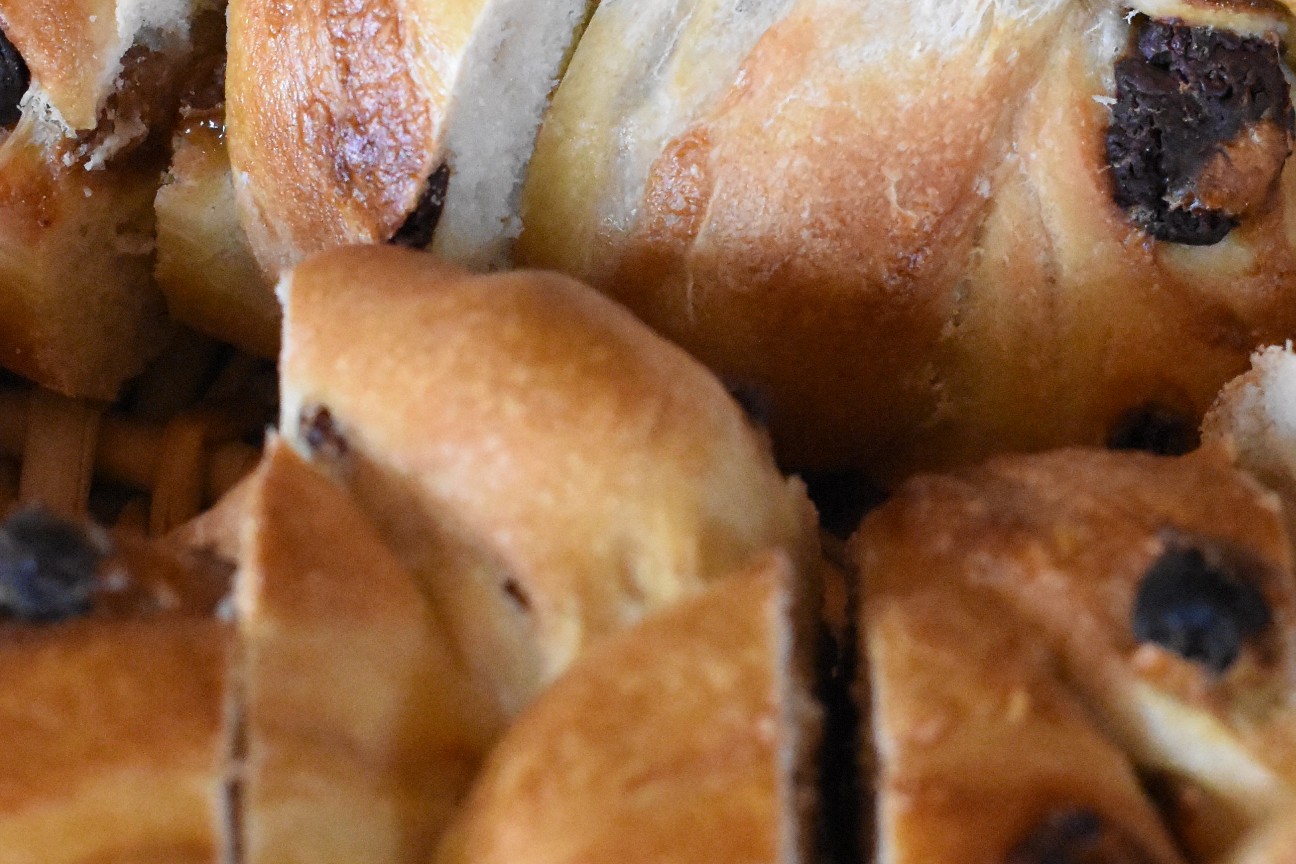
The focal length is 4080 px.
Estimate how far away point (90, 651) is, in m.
0.243
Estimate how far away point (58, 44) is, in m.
0.301
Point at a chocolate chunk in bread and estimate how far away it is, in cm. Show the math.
Pixel: (1197, 127)
Endpoints: (1185, 245), (1204, 31)
Apparent span = √((1204 − 1185)² + (245 − 31)²) = 215 px
True span ≈ 1.5 cm
Depth = focal length × true span / apparent span = 4080 × 1.5 / 215 = 28.5 cm
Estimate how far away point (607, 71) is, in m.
0.293
